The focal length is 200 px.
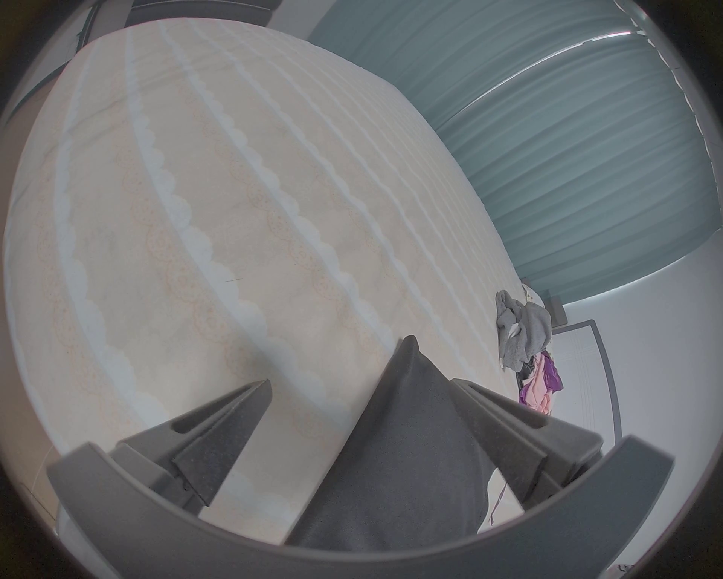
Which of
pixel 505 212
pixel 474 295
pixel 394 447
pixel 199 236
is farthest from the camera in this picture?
pixel 505 212

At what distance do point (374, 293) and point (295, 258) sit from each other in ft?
0.250

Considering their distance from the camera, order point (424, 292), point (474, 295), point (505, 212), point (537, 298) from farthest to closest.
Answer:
point (505, 212) > point (537, 298) > point (474, 295) > point (424, 292)

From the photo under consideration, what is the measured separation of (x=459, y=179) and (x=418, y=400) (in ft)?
2.809

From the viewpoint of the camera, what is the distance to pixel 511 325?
39.0 centimetres

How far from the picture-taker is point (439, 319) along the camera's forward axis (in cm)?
23.7

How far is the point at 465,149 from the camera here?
3.479ft

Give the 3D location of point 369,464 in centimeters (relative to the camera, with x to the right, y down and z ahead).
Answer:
(0.6, 12.6, 11.2)

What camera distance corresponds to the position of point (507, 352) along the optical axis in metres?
0.354

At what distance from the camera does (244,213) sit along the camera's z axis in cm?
12.2

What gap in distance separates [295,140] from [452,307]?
29.2 cm

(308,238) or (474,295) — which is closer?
(308,238)

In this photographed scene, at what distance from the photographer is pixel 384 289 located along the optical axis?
7.41 inches

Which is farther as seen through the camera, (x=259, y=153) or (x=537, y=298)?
(x=537, y=298)

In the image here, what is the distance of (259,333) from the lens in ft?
0.353

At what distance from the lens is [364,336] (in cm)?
15.7

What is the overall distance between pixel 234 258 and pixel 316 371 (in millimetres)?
91

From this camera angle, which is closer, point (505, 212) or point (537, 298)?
point (537, 298)

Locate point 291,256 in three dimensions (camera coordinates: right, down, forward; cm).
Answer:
(-5.1, -2.4, 13.7)

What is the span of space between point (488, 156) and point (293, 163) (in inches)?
57.98

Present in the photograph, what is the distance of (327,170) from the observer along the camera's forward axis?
0.188 m

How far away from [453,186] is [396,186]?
406 mm

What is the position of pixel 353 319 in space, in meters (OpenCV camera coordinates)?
(-0.006, 0.024, 0.155)
